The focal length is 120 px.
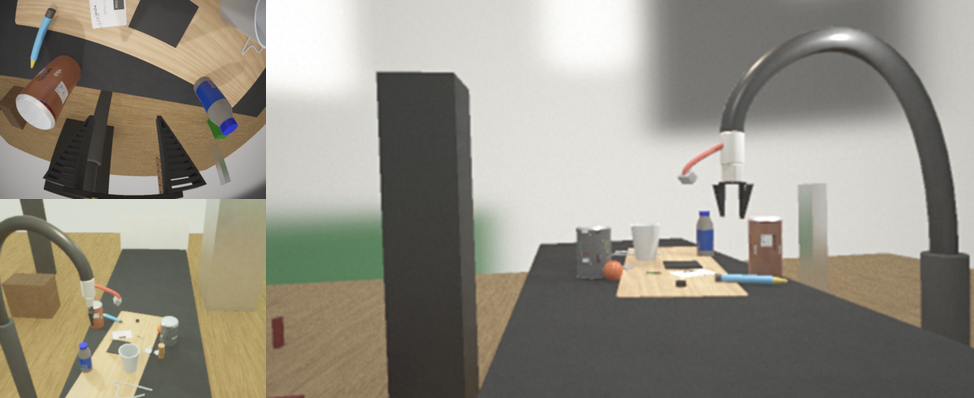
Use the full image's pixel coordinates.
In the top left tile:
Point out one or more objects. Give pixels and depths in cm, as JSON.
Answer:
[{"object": "tile", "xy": [163, 19], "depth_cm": 14.9}, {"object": "marker", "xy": [41, 35], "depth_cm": 14.4}, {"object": "bottle", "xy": [215, 105], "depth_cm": 16.8}, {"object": "cup", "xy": [240, 22], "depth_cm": 9.3}, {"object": "can", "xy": [48, 92], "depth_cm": 12.3}, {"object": "card", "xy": [108, 13], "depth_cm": 14.7}]

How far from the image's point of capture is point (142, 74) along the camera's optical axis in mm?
223

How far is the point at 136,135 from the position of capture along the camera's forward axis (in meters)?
1.866

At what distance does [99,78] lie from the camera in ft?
0.744

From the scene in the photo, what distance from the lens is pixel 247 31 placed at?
0.088 metres

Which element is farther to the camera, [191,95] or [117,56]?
[191,95]

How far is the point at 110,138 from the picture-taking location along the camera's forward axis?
153.1 centimetres

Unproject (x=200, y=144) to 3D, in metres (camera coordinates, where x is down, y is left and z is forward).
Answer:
(0.972, -1.461, 2.238)

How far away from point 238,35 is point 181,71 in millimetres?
153

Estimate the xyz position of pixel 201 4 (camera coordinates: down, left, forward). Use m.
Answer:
(-0.153, -0.110, 0.129)

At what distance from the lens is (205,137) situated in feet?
6.757

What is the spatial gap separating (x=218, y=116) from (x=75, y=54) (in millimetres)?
265

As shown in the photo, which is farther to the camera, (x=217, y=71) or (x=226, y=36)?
(x=217, y=71)

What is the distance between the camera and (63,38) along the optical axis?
16.9cm

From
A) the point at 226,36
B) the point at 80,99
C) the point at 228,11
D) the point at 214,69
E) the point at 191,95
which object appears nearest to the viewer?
the point at 228,11

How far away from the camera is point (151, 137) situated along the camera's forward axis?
192.9cm

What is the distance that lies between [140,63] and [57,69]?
0.451ft

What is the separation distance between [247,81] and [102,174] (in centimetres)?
143.9
